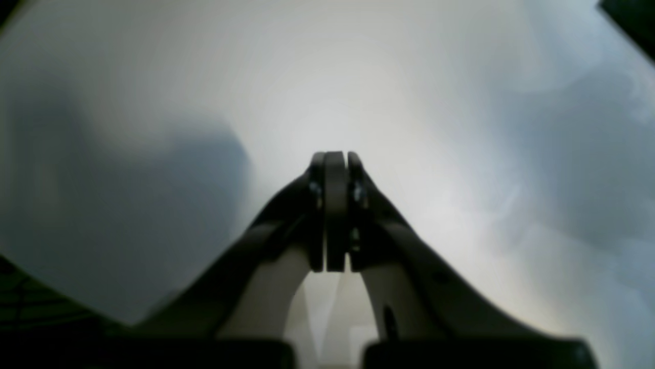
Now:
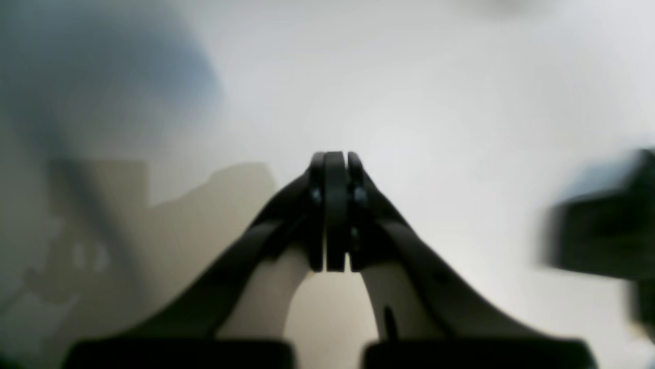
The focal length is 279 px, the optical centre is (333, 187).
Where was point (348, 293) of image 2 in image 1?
[458, 170]
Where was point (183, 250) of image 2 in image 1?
[291, 142]
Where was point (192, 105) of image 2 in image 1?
[295, 33]
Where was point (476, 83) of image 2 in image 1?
out of view
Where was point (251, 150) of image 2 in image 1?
[344, 56]
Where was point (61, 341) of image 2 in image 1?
[186, 234]
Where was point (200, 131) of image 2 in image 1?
[303, 49]
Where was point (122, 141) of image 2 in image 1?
[244, 66]
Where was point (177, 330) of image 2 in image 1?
on the gripper
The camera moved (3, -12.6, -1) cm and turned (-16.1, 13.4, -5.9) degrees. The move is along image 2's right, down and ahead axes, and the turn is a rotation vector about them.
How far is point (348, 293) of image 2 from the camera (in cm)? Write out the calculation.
Same point in image 1: (458, 170)
Lens distortion: small
Without the rotation = (458, 170) rotated by (16.1, -13.4, 5.9) degrees = (395, 102)
Shift in y = 102 - 293 = -191 px
Pixels from centre = 102 - 187 = -85 px
Depth = (focal length · move down - pixels from centre · move ahead) / shift = (279 · (-12.6) - (-85) · (-1)) / (-191) = (-3515.4 - 85) / (-191) = -3600.4 / (-191) = 18.9 cm
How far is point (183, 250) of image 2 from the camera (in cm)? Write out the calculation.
Same point in image 1: (291, 142)
Lens distortion: small
Without the rotation = (291, 142) rotated by (16.1, -13.4, 5.9) degrees = (223, 40)
Shift in y = 40 - 250 = -210 px
Pixels from centre = 40 - 187 = -147 px
Depth = (focal length · move down - pixels from centre · move ahead) / shift = (279 · (-12.6) - (-147) · (-1)) / (-210) = (-3515.4 - 147) / (-210) = -3662.4 / (-210) = 17.4 cm
